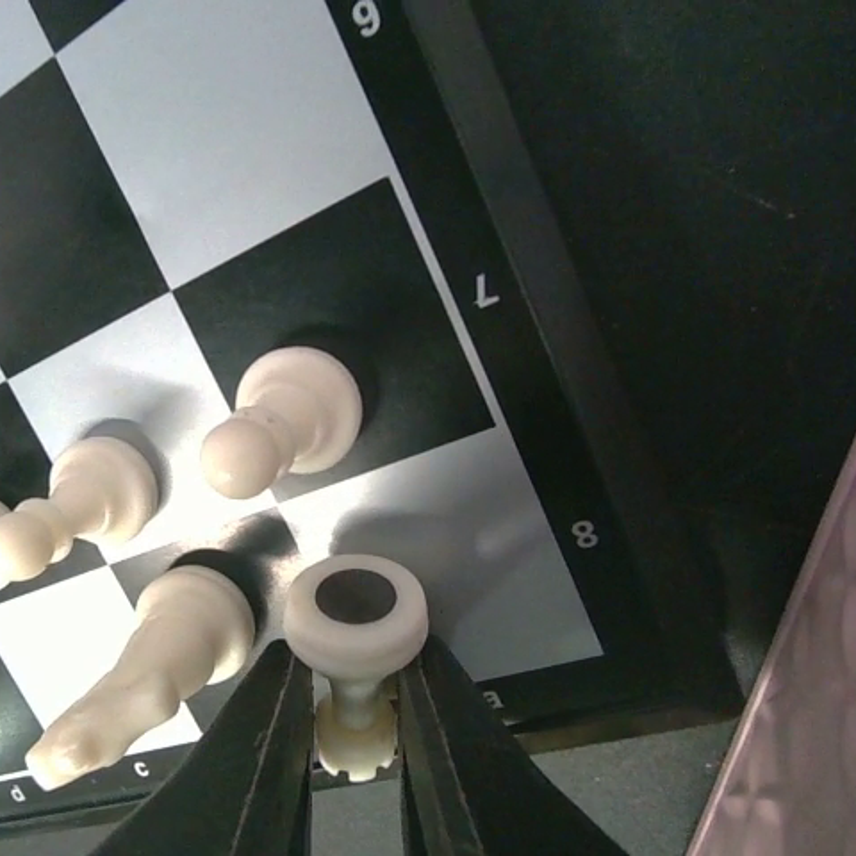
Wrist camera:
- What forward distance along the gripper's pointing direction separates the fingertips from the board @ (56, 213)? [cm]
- 2.2cm.
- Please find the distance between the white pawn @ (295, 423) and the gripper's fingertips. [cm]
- 4.0cm.
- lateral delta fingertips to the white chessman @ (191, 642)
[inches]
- Left 0.9in.
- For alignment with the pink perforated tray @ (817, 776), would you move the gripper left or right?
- Right.
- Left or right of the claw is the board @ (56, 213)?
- Left.
